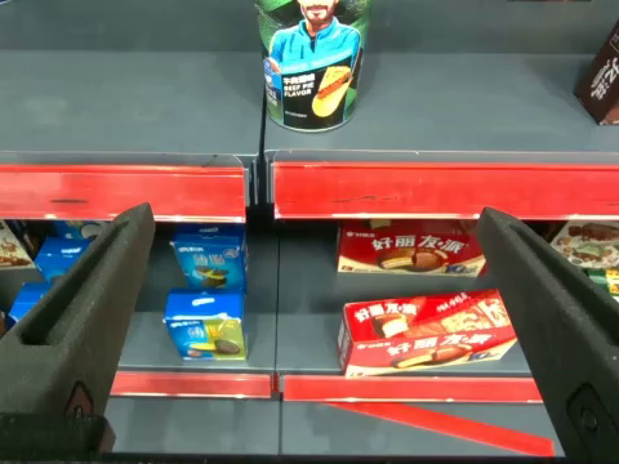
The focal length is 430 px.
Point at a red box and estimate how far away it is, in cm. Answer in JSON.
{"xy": [423, 333], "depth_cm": 52.7}
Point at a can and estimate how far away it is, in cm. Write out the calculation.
Pixel: (311, 30)
Endpoints: (263, 65), (360, 65)
Apparent size = 360 − 263 = 97 px
Real size ≈ 6.5 cm
Depth = focal length × real size / apparent size = 430 × 6.5 / 97 = 28.8 cm
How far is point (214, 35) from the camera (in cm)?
40.5
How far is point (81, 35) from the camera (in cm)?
40.0
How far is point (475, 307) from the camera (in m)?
0.547
